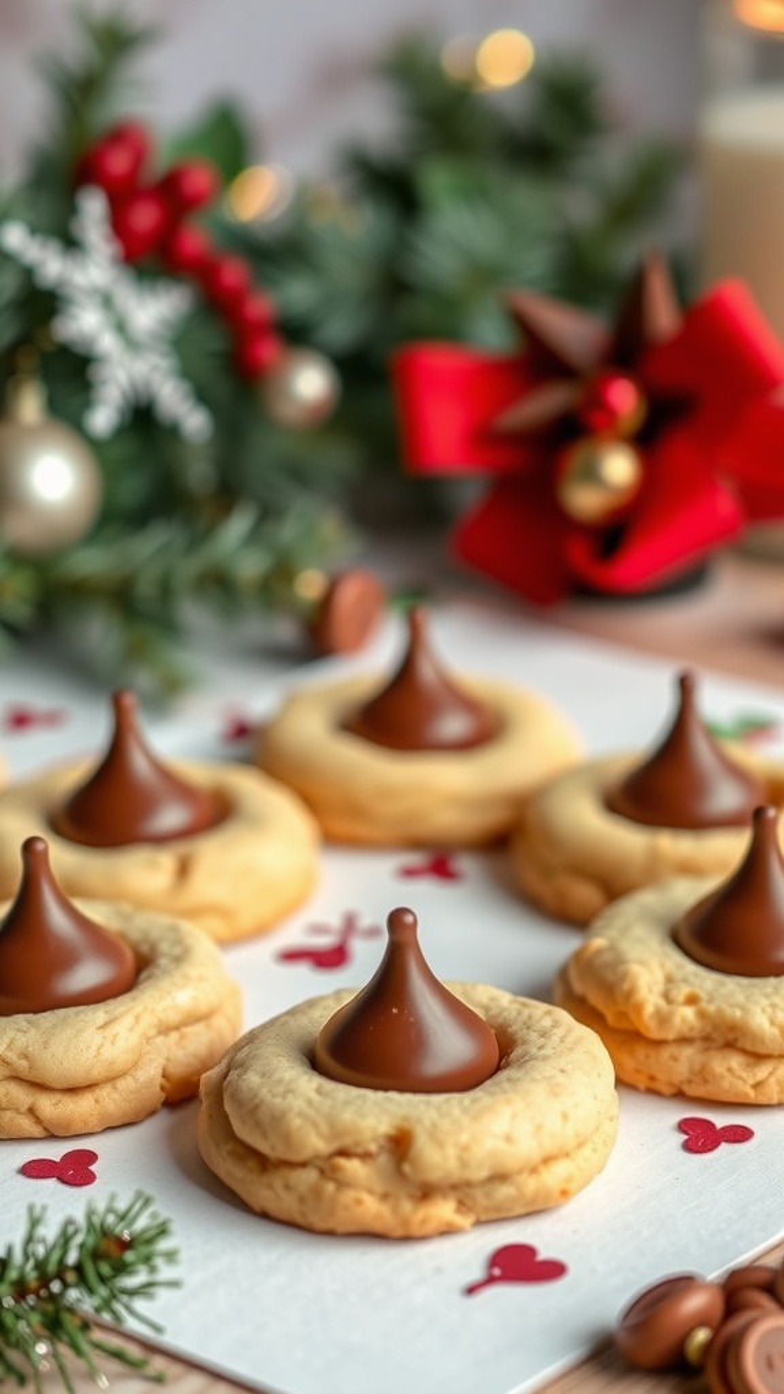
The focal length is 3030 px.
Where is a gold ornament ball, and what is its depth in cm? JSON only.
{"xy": [598, 478], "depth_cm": 59.8}
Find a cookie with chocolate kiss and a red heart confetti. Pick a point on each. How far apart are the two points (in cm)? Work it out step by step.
Cookie with chocolate kiss: at (407, 1104), depth ≈ 41.9 cm
Red heart confetti: at (331, 949), depth ≈ 49.1 cm
Offset across the image ≈ 2.0 cm
Depth offset = 49.1 − 41.9 = 7.2 cm
Total distance = √(offset across the image² + depth offset²) = √(2.0² + 7.2²) = 7.5 cm
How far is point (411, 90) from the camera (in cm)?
68.2
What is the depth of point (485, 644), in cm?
60.9
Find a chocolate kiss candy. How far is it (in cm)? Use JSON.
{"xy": [406, 1028], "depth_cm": 42.4}
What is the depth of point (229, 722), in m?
0.570
